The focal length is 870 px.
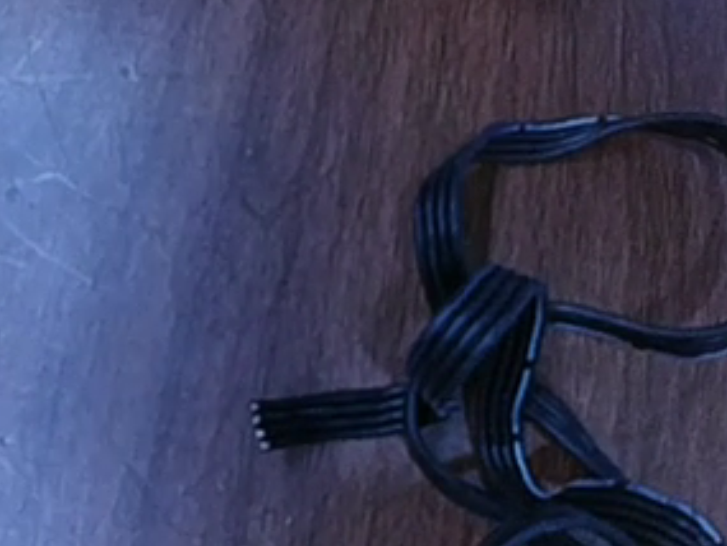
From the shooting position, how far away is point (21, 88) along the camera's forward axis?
138 mm

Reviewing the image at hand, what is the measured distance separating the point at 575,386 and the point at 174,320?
64mm

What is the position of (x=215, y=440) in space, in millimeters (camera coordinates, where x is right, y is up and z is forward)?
(-22, -25, 129)

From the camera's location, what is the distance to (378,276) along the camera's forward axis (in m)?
0.136

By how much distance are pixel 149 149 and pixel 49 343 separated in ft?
0.116

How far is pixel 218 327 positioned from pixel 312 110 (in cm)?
3.9

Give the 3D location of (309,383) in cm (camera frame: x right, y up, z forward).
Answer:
(-0.8, -1.7, 13.2)

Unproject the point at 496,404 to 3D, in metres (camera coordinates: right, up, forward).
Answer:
(0.020, -0.020, 0.130)

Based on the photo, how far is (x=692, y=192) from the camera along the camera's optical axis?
0.469ft

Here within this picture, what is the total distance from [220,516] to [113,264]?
43mm

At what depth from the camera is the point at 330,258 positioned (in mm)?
136

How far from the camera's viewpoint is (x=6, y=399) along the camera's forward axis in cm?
12.8

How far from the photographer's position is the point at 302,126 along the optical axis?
140mm

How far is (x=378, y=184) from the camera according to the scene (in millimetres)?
139

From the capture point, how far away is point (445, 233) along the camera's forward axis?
137mm

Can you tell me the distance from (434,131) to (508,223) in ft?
0.063

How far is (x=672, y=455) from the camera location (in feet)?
0.439

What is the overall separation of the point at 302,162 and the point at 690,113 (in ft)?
0.227
